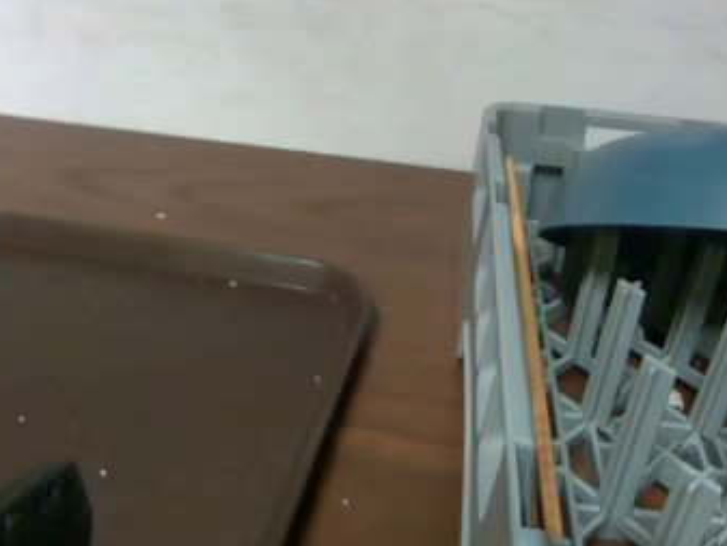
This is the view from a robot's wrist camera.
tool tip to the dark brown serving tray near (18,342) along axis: 246 millimetres
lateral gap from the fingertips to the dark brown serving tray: 216 millimetres to the left
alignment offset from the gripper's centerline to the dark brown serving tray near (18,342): 216 millimetres to the left, 123 millimetres down
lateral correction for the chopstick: right
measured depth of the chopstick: 342 millimetres
